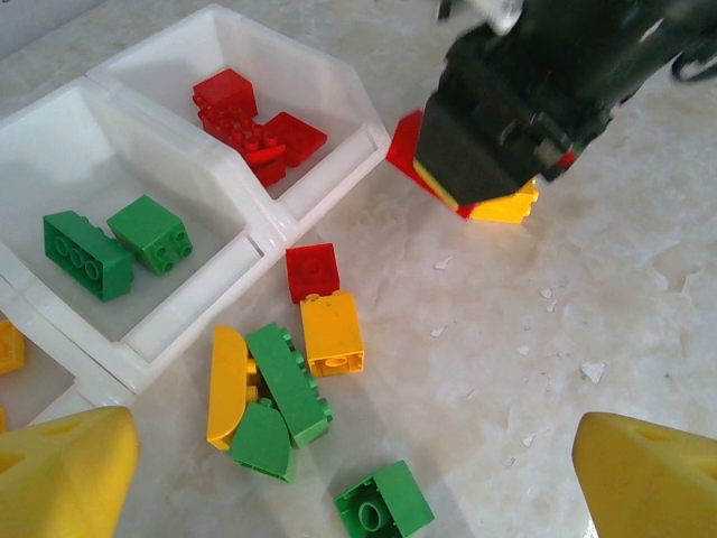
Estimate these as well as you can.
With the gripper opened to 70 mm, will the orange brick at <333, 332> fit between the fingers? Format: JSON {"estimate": true}
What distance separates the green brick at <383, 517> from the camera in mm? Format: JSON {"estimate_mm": 207}
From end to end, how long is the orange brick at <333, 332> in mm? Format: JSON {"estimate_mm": 48}
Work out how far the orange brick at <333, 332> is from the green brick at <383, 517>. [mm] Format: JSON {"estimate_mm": 96}
